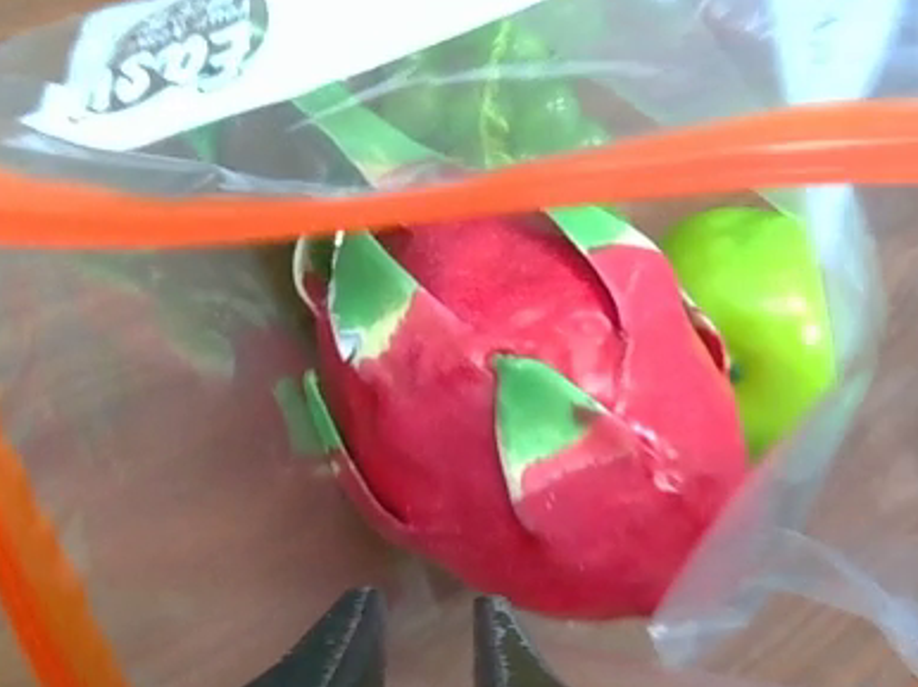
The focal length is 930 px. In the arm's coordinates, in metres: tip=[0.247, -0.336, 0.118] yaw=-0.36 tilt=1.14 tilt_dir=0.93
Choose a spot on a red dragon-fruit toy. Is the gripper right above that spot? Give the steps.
Red dragon-fruit toy: pixel (538, 436)
Spot straight below the gripper: (224, 638)
Gap right in the image ≈ 0.035 m
Gap up in the image ≈ 0.039 m
Image right, in the arm's axes = (cos(yaw), sin(yaw)) = (cos(-0.36), sin(-0.36)) = (0.936, -0.352)
Image up, in the arm's axes = (-sin(yaw), cos(yaw)) = (0.352, 0.936)
Move = gap right * image right + gap up * image up = 0.035 * (0.936, -0.352) + 0.039 * (0.352, 0.936) = (0.046, 0.024) m
Goal = tip + move = (0.247, -0.336) + (0.046, 0.024) = (0.293, -0.312) m
Length of the move = sqrt(0.046^2 + 0.024^2) = 0.052 m
Lined up (within 0.02 m)? 0.052 >= 0.02, so no
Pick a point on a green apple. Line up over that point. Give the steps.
Green apple: pixel (759, 305)
Spot straight below the gripper: (224, 638)
Gap right in the image ≈ 0.123 m
Gap up in the image ≈ 0.092 m
Image right, in the arm's axes = (cos(yaw), sin(yaw)) = (cos(-0.36), sin(-0.36)) = (0.936, -0.352)
Image up, in the arm's axes = (-sin(yaw), cos(yaw)) = (0.352, 0.936)
Move = gap right * image right + gap up * image up = 0.123 * (0.936, -0.352) + 0.092 * (0.352, 0.936) = (0.148, 0.043) m
Goal = tip + move = (0.247, -0.336) + (0.148, 0.043) = (0.395, -0.293) m
Length of the move = sqrt(0.148^2 + 0.043^2) = 0.154 m
Lined up before moving (within 0.02 m)? 0.154 >= 0.02, so no
